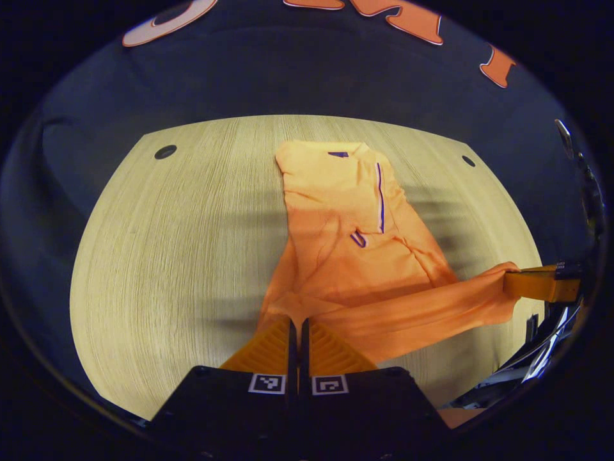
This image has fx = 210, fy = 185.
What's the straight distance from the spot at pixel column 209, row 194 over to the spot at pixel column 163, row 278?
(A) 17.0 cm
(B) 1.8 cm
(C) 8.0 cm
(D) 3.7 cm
(A)
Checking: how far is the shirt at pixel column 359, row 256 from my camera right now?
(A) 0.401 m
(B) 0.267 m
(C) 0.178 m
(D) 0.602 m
(B)
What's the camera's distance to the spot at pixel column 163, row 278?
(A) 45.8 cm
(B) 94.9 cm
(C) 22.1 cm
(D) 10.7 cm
(C)
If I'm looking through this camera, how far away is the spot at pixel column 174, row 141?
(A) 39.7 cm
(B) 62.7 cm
(A)
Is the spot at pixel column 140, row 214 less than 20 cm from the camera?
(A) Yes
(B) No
(B)
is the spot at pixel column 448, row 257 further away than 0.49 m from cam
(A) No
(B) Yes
(A)
